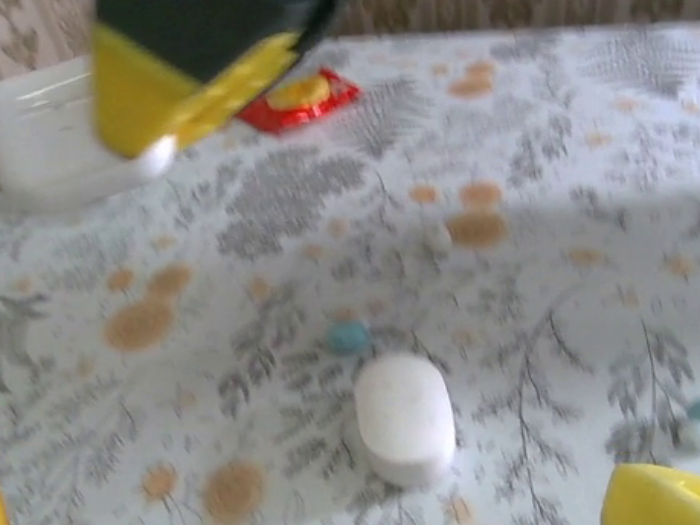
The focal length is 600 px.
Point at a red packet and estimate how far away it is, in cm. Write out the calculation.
Location: (305, 99)
Endpoints: (247, 122), (348, 82)
Size in pixels = sqrt((348 - 247)^2 + (122 - 82)^2) = 109 px
True size ≈ 10.3 cm
Depth = focal length * true size / size in pixels = 600 * 10.3 / 109 = 56.7 cm
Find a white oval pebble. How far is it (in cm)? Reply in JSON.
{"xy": [694, 435], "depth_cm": 23.8}
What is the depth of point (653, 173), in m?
0.386
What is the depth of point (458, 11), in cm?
67.7
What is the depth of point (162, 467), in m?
0.287
